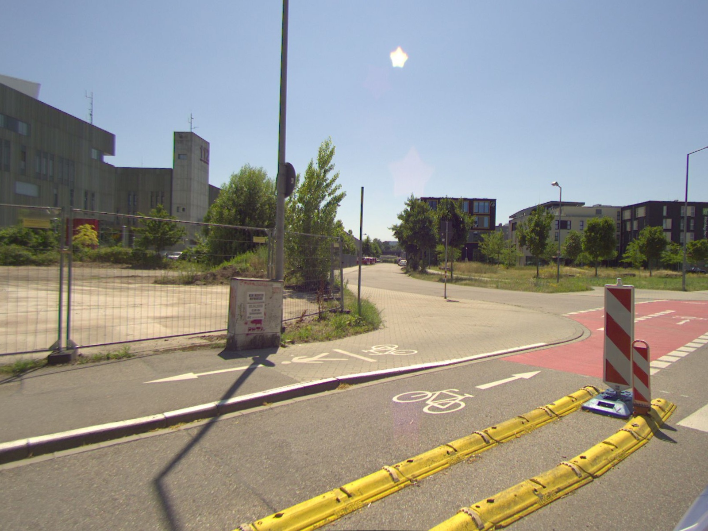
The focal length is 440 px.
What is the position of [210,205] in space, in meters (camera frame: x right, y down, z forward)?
(-12.34, -5.02, 38.58)

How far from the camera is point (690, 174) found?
26.2 m

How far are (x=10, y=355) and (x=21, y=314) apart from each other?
5492 mm

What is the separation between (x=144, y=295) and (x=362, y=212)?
8947 mm

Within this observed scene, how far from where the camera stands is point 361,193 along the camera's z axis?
11042mm

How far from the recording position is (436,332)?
9207 millimetres

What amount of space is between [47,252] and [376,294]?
133ft

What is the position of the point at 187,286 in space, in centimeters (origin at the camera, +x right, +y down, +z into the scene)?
(-747, 88, 2017)

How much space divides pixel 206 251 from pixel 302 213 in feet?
76.6

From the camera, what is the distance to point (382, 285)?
1010 inches

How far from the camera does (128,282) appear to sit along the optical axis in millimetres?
21118

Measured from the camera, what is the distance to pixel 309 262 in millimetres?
20591

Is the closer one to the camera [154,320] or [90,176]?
[154,320]

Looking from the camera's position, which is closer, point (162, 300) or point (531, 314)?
point (531, 314)

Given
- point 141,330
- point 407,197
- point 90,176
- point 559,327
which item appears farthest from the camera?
point 90,176

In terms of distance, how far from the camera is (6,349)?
6.88 metres

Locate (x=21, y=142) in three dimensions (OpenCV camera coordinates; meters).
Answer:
(-48.75, -17.47, 66.91)

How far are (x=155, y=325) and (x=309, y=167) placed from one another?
37.8ft

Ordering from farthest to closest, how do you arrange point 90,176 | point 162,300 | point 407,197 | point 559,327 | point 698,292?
point 90,176
point 407,197
point 698,292
point 162,300
point 559,327

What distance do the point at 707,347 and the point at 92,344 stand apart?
10873mm

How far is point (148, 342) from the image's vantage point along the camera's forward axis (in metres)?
7.55

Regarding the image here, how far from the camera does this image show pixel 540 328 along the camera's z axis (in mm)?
10299

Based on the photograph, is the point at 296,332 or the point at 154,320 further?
the point at 154,320
